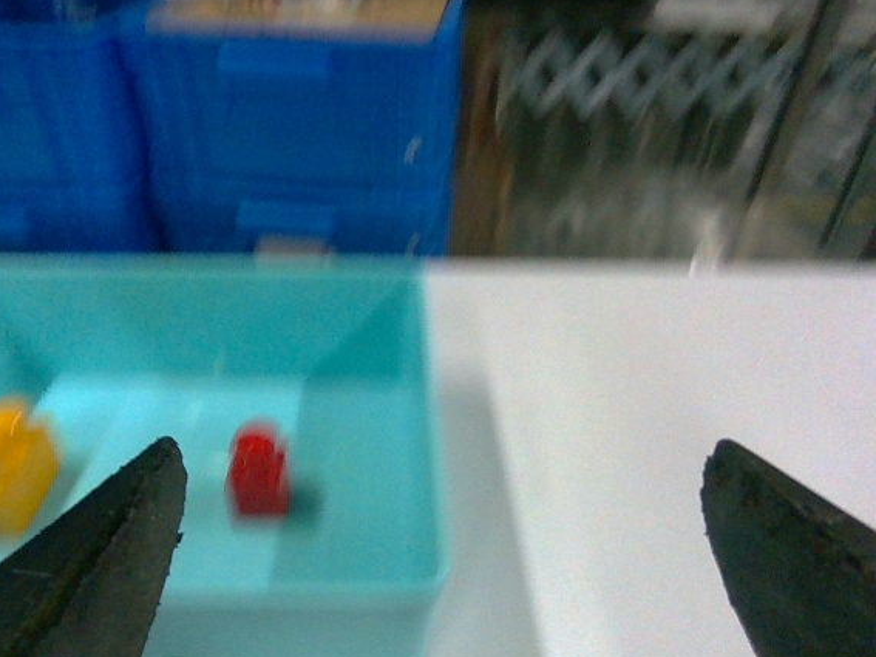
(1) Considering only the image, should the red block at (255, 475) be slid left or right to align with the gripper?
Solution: right
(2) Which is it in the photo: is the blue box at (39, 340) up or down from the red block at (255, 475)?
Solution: up
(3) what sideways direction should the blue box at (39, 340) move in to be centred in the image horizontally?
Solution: right
